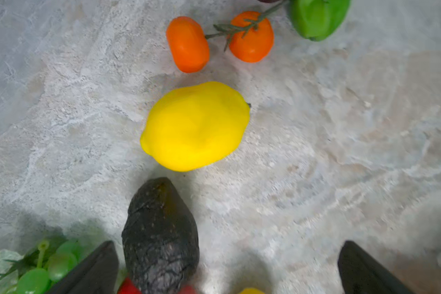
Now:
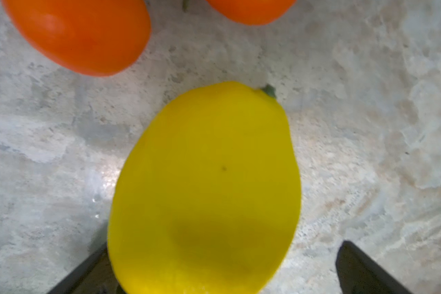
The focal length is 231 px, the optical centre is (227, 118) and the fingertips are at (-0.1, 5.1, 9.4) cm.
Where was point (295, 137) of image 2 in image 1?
[268, 122]
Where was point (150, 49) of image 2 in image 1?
[203, 69]
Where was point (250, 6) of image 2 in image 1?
[249, 53]
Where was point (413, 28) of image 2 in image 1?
[320, 75]
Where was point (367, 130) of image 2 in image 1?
[306, 123]
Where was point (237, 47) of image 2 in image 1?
[241, 74]
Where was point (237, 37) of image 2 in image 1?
[241, 69]
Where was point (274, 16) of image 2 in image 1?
[257, 60]
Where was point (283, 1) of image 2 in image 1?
[261, 54]
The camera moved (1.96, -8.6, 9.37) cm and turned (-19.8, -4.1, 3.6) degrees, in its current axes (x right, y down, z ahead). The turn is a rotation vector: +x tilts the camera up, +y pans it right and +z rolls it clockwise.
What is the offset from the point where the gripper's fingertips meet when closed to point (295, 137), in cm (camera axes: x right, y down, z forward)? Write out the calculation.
In image 1: (268, 122)
Lens distortion: small
Corrected for the turn = (268, 122) rotated by (19.8, 4.1, -3.6) degrees = (286, 35)
Disparity in y = 35 − 137 = -102 px
Pixels from centre = 35 − 118 = -83 px
Depth = (focal length × move down − pixels from centre × move ahead) / disparity = (231 × (-8.6) − (-83) × 9.37) / (-102) = (-1986.6 − (-777.71)) / (-102) = -1208.89 / (-102) = 11.9 cm
Right of the camera = (x − centre x) × depth / focal length = (295 − 227) × 11.9 / 231 = 3.5 cm
Down from the camera = (y − centre y) × depth / focal length = (137 − 118) × 11.9 / 231 = 1.0 cm
Offset = (right, down, depth) − fingertips = (3.5, 1.0, 11.9) − (-0.1, 5.1, 9.4) = (3.6, -4.1, 2.5) cm
Between the fingers? no
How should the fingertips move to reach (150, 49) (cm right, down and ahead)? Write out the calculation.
In image 1: (203, 69)
Lens distortion: small
Corrected for the turn = (203, 69) rotated by (19.8, 4.1, -3.6) degrees = (211, -23)
Disparity in y = -23 − 49 = -72 px
Pixels from centre = -23 − 118 = -141 px
Depth = (focal length × move down − pixels from centre × move ahead) / disparity = (231 × (-8.6) − (-141) × 9.37) / (-72) = (-1986.6 − (-1321.17)) / (-72) = -665.43 / (-72) = 9.2 cm
Right of the camera ≈ -3.1 cm
Down from the camera ≈ -2.6 cm
Offset = (right, down, depth) − fingertips = (-3.1, -2.6, 9.2) − (-0.1, 5.1, 9.4) = (-3.0, -7.7, -0.2) cm
Between the fingers? no
